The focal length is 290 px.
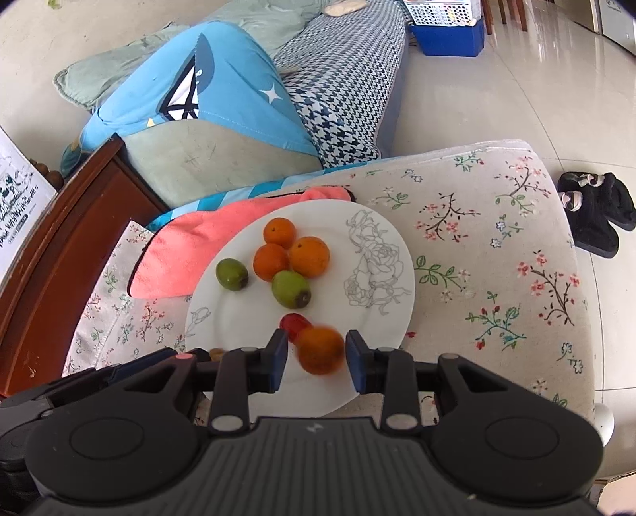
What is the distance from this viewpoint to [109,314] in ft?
1.206

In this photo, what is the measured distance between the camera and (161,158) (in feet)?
1.355

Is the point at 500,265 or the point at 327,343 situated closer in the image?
the point at 327,343

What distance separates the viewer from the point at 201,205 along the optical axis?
0.441m

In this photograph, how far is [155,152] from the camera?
0.403 metres

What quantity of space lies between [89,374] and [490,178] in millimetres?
364

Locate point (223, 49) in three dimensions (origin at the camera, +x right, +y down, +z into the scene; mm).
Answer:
(-100, -242, 251)

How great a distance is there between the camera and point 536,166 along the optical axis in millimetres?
221

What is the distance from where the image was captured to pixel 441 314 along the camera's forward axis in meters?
0.189

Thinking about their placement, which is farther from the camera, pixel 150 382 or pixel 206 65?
pixel 206 65

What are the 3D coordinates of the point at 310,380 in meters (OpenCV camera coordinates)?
(-0.002, 0.077, 0.190)

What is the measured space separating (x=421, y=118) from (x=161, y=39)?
0.962 metres

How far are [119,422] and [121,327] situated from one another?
378mm

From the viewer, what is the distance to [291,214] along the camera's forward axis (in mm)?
289

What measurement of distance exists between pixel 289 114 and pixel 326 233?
0.176 metres

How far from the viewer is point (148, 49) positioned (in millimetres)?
642

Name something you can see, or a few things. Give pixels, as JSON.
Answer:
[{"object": "red fruit", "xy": [293, 324]}]

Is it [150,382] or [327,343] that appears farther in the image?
[327,343]
